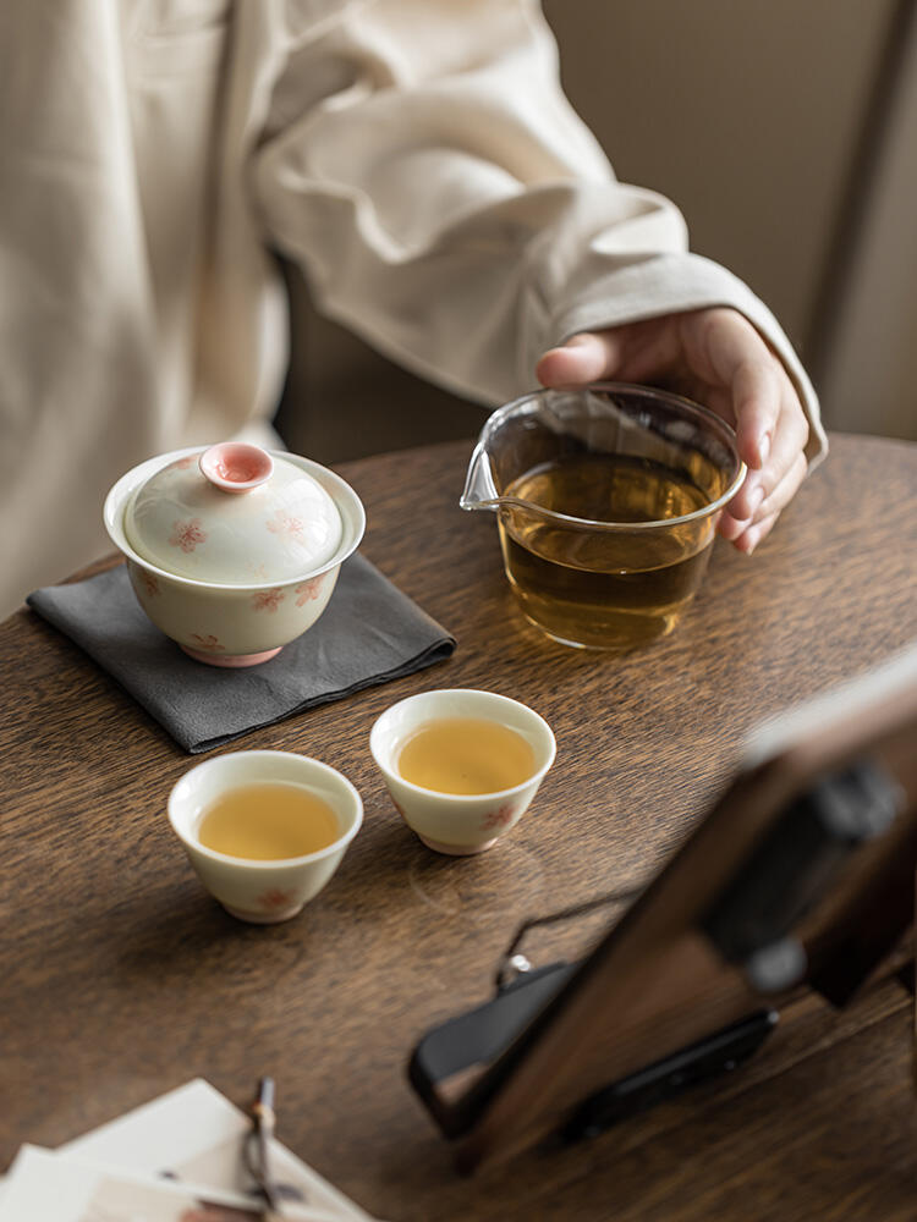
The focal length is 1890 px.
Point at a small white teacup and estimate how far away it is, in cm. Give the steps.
Pixel: (250, 874)
Edge pixels: (176, 783), (333, 871)
Size in pixels = √((333 − 176)² + (871 − 783)²) = 180 px
True size ≈ 6.1 cm
Distance = focal length × true size / size in pixels = 1890 × 6.1 / 180 = 64.0 cm
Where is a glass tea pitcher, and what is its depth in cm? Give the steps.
Pixel: (604, 507)
Edge pixels: (602, 383), (607, 647)
Size in pixels = √((607 − 602)² + (647 − 383)²) = 264 px
True size ≈ 11.1 cm
Distance = focal length × true size / size in pixels = 1890 × 11.1 / 264 = 79.5 cm
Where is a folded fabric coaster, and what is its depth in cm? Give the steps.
Pixel: (261, 691)
Edge pixels: (48, 621), (451, 650)
Size in pixels = √((451 − 48)² + (650 − 621)²) = 404 px
True size ≈ 16.2 cm
Distance = focal length × true size / size in pixels = 1890 × 16.2 / 404 = 75.8 cm
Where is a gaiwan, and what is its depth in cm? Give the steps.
Pixel: (234, 545)
Edge pixels: (111, 538), (353, 550)
Size in pixels = √((353 − 111)² + (550 − 538)²) = 242 px
True size ≈ 9.2 cm
Distance = focal length × true size / size in pixels = 1890 × 9.2 / 242 = 71.9 cm
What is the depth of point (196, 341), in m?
1.080
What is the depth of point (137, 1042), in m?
0.612
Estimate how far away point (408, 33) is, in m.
1.019
